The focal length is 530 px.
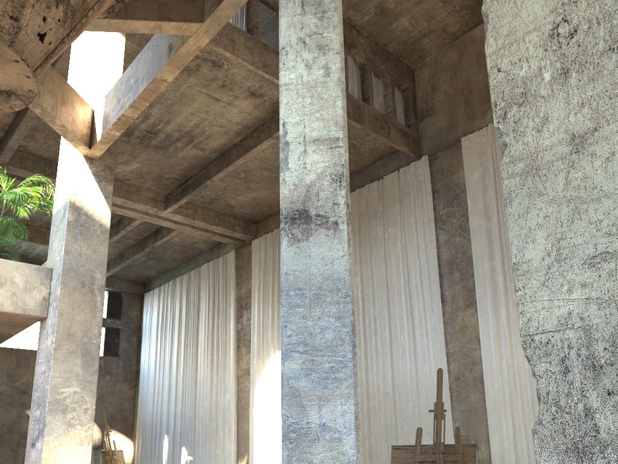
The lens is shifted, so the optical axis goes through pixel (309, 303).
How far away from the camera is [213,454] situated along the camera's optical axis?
18.9 m

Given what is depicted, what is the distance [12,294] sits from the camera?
7080 mm

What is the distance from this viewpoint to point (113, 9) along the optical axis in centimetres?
415

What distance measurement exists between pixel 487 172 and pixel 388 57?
4.38m

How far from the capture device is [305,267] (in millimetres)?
2361

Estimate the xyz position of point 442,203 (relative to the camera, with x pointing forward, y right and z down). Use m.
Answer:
(13.23, 3.34, -2.50)

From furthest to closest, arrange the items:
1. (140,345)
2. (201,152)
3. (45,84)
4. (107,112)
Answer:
(140,345) → (201,152) → (107,112) → (45,84)

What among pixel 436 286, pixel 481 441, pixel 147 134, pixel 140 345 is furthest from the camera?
pixel 140 345

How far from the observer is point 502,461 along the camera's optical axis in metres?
10.9

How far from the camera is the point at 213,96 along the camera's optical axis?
40.2 ft

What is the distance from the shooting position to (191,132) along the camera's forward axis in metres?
13.6

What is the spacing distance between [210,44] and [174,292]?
14425 mm

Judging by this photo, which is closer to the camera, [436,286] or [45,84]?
[45,84]

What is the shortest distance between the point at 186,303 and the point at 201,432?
5.50 metres

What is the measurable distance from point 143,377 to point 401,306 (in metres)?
14.8

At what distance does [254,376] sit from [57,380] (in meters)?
11.1

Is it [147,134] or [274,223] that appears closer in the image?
[147,134]

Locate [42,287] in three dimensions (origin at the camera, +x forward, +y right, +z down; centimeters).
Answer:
(735, -369, -23)

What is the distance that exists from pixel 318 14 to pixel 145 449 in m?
22.7

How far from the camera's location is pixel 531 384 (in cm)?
1061

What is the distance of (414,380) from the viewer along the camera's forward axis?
12808 millimetres

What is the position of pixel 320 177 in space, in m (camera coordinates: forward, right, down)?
(2.47, 0.05, -0.59)

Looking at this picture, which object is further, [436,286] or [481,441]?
[436,286]
